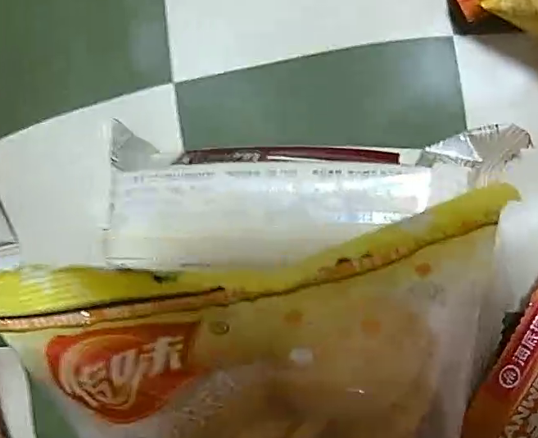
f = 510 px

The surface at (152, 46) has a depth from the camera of 15 cm.
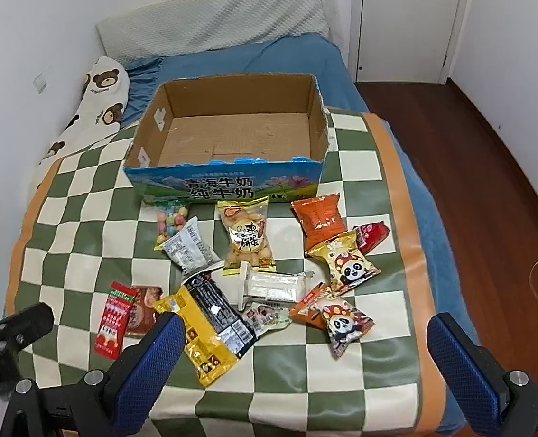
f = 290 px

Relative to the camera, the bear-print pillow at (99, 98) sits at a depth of 132 cm.
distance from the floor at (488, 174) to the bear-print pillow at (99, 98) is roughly 233 cm
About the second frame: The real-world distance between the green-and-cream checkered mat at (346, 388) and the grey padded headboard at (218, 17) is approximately 194 cm.
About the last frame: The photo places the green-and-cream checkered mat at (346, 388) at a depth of 34 cm.
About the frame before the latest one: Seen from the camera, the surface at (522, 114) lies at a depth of 12 cm.
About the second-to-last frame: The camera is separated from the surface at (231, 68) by 14 cm.
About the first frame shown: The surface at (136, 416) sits 7 cm from the camera.
